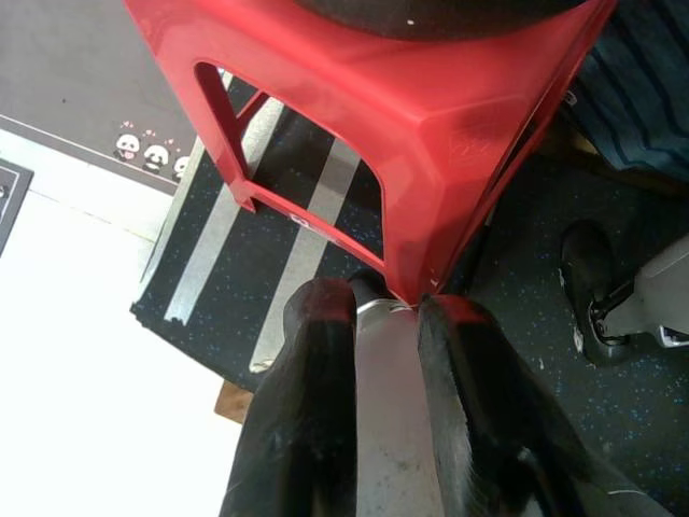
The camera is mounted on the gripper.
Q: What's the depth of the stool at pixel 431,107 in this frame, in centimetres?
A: ~21.0 centimetres
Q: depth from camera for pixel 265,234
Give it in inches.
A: ~26.2 inches
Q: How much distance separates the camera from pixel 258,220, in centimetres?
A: ~66.8 centimetres
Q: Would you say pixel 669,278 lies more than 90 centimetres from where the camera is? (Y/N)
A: N
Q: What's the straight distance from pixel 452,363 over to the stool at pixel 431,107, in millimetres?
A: ~169 millimetres
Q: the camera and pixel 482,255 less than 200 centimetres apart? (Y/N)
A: Y
